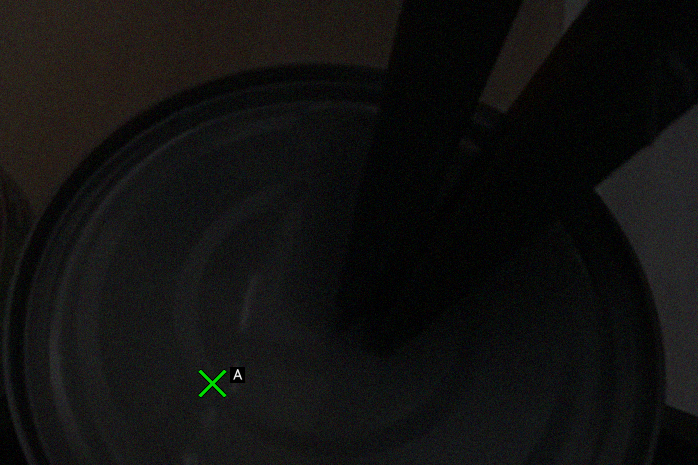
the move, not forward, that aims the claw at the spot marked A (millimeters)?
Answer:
17 millimeters left, 13 millimeters up
